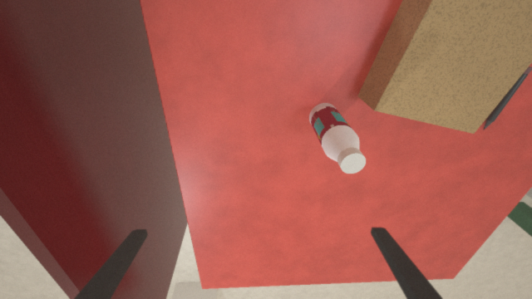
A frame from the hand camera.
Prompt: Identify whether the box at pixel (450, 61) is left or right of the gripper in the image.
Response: right

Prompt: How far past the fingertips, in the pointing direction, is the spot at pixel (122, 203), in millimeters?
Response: 269

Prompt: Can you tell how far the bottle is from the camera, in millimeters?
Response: 295

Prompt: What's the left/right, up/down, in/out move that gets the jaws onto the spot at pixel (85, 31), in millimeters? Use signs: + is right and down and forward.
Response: [-252, -100, 289]

